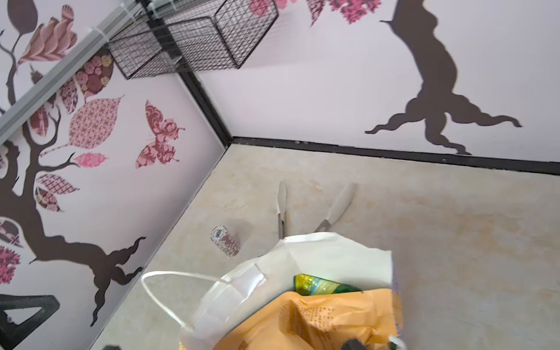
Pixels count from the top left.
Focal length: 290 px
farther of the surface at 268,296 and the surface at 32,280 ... surface at 32,280
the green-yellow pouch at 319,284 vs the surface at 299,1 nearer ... green-yellow pouch at 319,284
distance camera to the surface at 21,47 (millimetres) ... 512
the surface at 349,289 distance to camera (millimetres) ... 359
